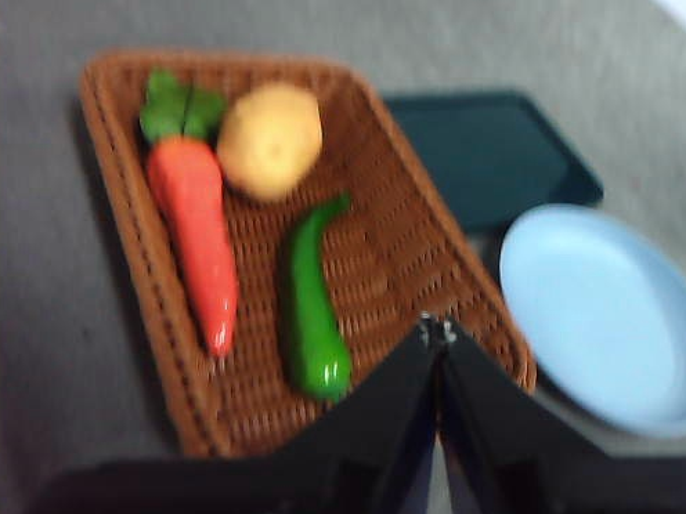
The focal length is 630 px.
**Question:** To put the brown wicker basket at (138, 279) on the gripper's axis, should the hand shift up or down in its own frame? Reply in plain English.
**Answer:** For pointing at the brown wicker basket at (138, 279), the required vertical shift in the gripper frame is down.

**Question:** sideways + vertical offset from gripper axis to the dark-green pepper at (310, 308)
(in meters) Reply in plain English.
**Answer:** The in-plane displacement from the gripper axis to the dark-green pepper at (310, 308) amounts to 0.071 m left and 0.100 m down.

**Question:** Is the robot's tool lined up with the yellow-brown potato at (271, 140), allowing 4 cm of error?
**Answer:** No

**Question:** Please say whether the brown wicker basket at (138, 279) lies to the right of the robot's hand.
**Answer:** No

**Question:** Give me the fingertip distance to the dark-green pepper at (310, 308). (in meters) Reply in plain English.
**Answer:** The gap from the gripper tips to the dark-green pepper at (310, 308) is around 0.233 m.

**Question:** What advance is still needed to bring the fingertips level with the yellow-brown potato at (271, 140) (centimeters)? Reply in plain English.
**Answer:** The axial distance from the jaws to the yellow-brown potato at (271, 140) is 26.7 cm.

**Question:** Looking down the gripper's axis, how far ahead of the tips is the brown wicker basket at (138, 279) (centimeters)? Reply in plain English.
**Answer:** The remaining forward travel before the fingers are even with the brown wicker basket at (138, 279) is 16.3 cm.

